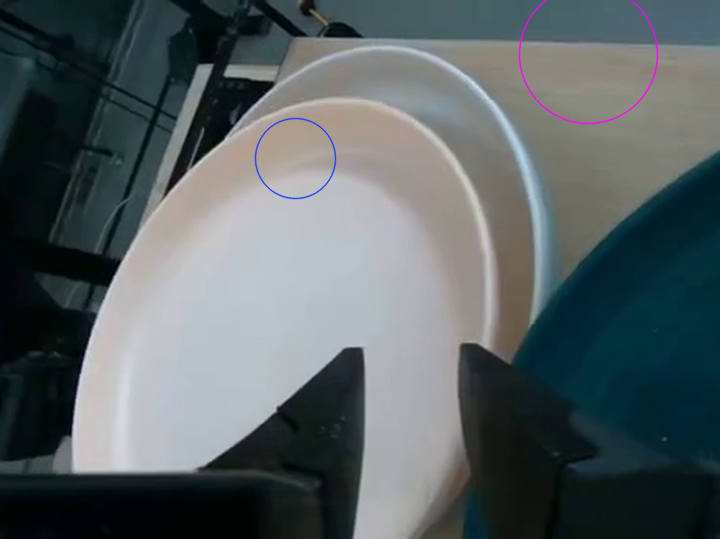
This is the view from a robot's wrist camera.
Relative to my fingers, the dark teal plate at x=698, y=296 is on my right.
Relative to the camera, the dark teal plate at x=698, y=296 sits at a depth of five inches.
